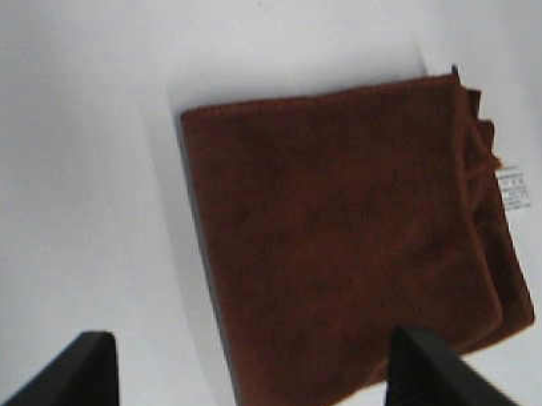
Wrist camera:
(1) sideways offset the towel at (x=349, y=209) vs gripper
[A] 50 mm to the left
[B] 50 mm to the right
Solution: [B]
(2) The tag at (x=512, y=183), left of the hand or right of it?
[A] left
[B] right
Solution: [B]
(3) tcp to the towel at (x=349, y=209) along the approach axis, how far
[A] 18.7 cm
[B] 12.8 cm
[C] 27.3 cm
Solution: [A]
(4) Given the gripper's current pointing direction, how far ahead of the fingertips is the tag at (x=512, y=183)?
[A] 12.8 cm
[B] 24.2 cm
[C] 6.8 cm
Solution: [B]
